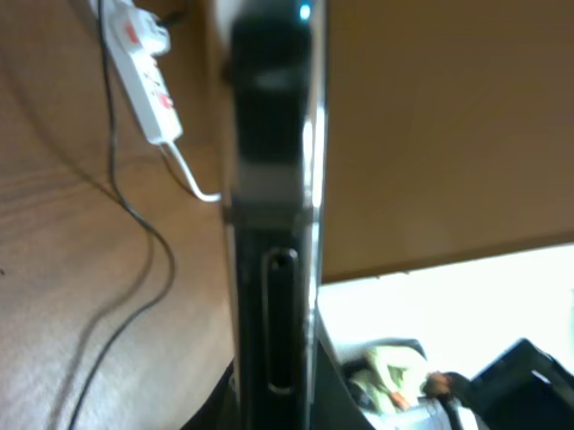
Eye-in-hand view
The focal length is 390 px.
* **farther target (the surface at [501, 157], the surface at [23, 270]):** the surface at [501, 157]
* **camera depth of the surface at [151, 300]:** 0.42 m
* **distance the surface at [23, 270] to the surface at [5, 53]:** 0.19 m
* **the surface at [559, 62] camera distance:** 0.70 m
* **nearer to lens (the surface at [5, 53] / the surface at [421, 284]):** the surface at [5, 53]
